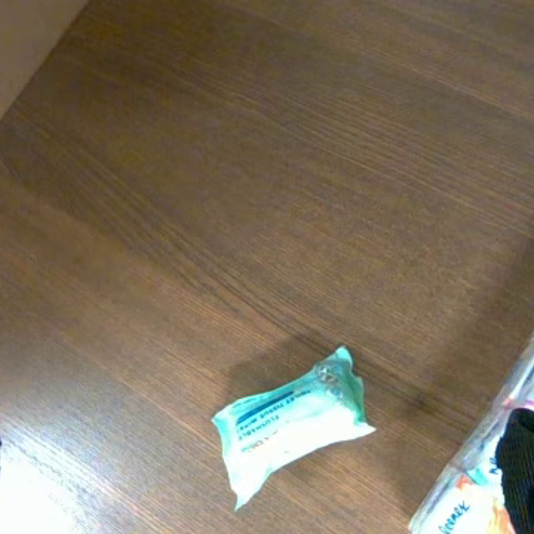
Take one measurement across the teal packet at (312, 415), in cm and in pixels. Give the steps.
True span ≈ 11.2 cm
Opposite edges: (225, 460), (362, 390)
Apparent span = √((362 − 225)² + (460 − 390)²) = 154 px
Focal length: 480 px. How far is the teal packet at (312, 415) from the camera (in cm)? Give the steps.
Depth = focal length × true span ÷ apparent span = 480 × 11.2 ÷ 154 = 34.9 cm
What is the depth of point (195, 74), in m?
0.495
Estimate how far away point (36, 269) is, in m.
0.463
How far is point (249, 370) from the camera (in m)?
0.398
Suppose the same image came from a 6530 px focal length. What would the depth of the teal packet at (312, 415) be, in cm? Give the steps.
Depth = focal length × true span ÷ apparent span = 6530 × 11.2 ÷ 154 = 474.9 cm
